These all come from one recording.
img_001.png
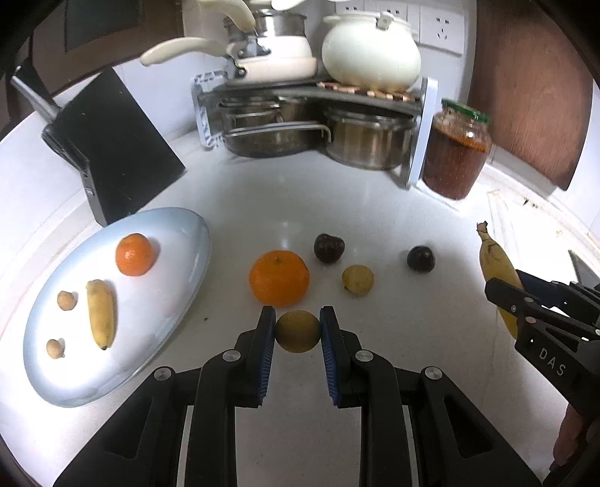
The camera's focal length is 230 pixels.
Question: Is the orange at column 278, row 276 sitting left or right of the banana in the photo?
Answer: left

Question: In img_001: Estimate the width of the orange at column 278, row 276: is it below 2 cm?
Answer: no

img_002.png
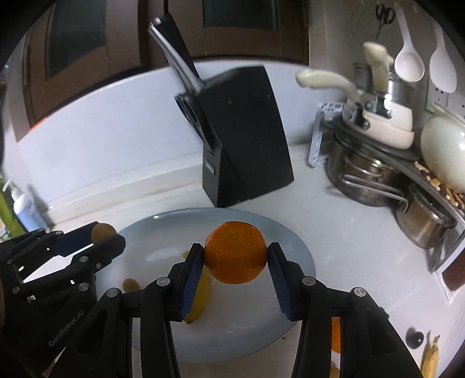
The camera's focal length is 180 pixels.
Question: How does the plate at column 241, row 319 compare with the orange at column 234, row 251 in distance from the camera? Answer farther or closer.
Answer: farther

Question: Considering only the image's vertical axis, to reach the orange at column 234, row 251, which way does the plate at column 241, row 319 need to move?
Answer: up

